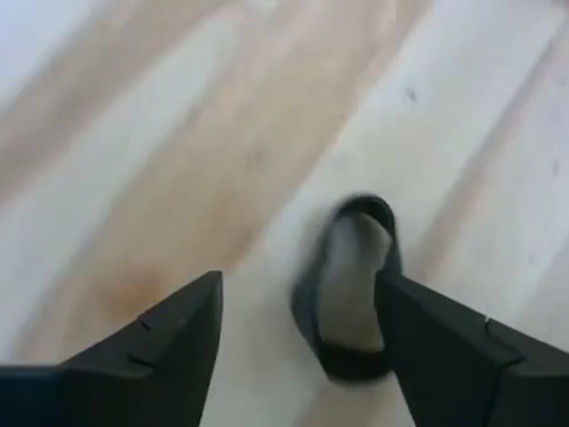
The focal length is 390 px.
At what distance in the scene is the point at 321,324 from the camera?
0.406 ft

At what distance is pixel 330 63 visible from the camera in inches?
5.04

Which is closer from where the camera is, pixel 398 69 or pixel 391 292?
pixel 391 292

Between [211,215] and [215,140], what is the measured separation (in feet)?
0.077

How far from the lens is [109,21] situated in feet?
0.381

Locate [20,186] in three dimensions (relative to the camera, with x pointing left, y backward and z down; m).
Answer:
(0.078, -0.109, -0.008)

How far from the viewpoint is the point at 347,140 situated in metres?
0.128

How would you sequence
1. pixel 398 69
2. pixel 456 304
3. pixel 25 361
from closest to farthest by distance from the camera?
1. pixel 456 304
2. pixel 25 361
3. pixel 398 69

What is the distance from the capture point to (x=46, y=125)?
112 mm

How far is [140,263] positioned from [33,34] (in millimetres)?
76

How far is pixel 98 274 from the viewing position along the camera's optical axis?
112mm

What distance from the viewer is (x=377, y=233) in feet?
0.421

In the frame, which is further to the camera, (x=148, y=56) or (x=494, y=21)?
(x=494, y=21)

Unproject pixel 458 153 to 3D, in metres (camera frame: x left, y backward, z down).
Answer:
(-0.059, -0.134, -0.020)

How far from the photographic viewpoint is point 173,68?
119mm

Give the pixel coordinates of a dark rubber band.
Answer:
[351, 291]

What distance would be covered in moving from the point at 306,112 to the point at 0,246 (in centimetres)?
10.2

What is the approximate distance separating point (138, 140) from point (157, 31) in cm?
3.5
